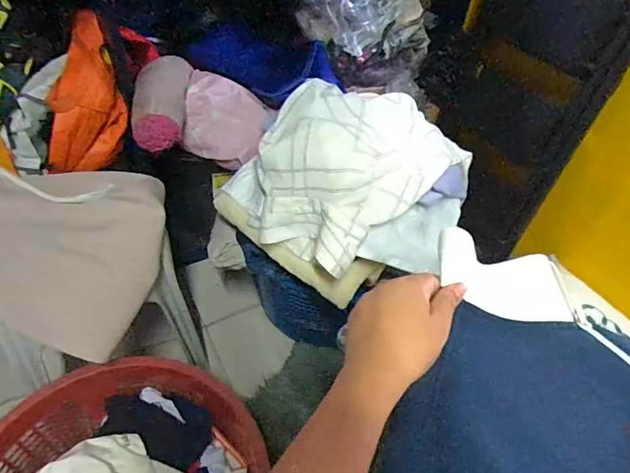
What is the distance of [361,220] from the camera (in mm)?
676

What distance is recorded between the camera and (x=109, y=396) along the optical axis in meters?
0.786

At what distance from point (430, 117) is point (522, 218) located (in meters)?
0.396

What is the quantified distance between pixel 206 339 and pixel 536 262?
36.14 inches

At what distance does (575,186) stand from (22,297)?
1216 mm

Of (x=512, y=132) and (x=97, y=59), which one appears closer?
(x=97, y=59)

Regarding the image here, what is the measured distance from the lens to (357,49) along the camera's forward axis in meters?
1.095

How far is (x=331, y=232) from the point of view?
0.680 metres

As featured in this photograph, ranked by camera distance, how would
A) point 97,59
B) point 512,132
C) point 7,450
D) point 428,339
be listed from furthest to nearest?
point 512,132 > point 97,59 > point 7,450 > point 428,339

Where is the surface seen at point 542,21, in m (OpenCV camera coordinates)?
(0.540, -0.510, 1.040)

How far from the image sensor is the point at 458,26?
1213 mm

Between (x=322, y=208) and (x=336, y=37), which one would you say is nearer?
(x=322, y=208)

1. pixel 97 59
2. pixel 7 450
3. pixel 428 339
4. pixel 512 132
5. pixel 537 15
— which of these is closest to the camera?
pixel 428 339

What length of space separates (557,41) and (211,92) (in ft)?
2.673

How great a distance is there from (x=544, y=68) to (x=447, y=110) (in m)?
0.275

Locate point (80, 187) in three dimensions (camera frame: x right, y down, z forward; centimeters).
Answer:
(-39.2, -8.3, 73.2)

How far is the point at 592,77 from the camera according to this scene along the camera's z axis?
3.266 feet

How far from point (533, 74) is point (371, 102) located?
2.019 ft

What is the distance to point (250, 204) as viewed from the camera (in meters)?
0.821

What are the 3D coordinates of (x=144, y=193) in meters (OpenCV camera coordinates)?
(-0.298, -0.075, 0.762)

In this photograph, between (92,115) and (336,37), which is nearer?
(92,115)

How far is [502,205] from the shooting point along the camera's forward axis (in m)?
1.273

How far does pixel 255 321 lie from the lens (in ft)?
3.877
